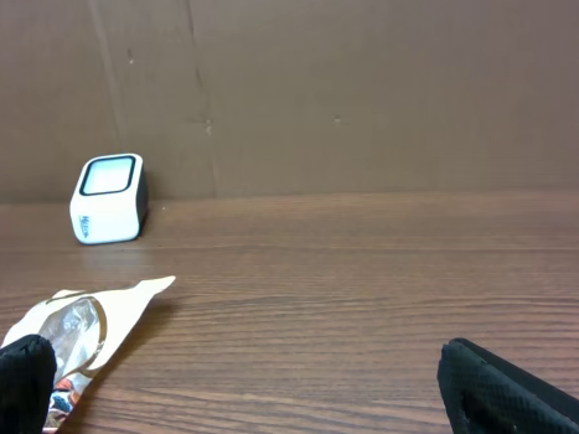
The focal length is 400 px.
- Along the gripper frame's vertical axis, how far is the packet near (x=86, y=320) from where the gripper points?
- Shift 154 mm down.
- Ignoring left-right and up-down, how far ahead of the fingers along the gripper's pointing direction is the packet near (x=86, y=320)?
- Approx. 195 mm.
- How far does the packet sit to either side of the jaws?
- Maybe 139 mm left.
